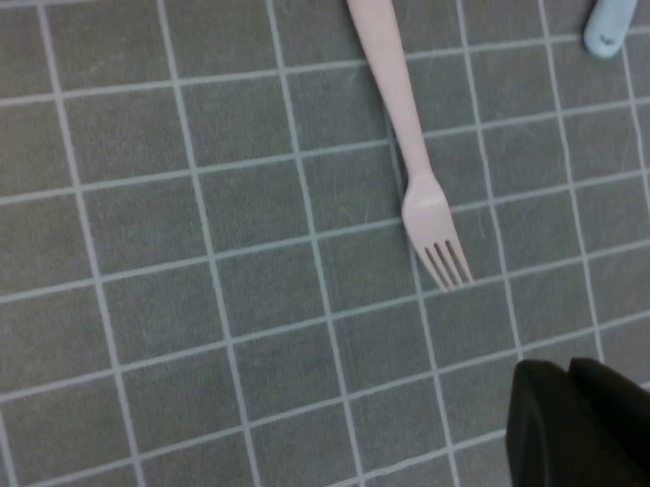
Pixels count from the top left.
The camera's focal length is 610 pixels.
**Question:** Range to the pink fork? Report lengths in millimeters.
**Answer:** 304

